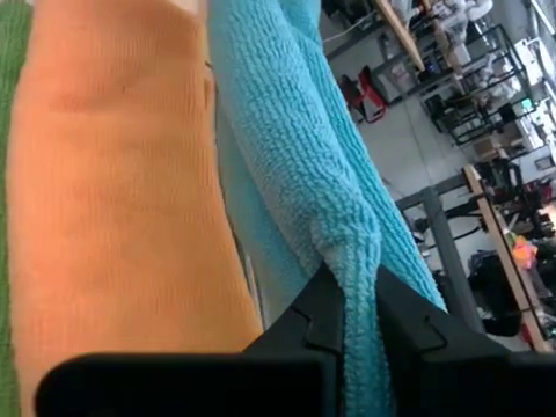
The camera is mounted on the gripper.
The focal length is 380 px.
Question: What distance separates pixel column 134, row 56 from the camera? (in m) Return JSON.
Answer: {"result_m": 0.197}

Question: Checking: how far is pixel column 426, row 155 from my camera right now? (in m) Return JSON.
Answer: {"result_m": 3.955}

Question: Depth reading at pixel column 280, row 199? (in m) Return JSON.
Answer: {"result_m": 0.107}

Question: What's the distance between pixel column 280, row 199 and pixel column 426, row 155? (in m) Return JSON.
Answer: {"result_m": 4.211}

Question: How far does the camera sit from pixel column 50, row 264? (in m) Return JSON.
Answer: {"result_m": 0.147}

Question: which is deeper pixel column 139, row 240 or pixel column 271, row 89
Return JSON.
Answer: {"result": "pixel column 139, row 240"}

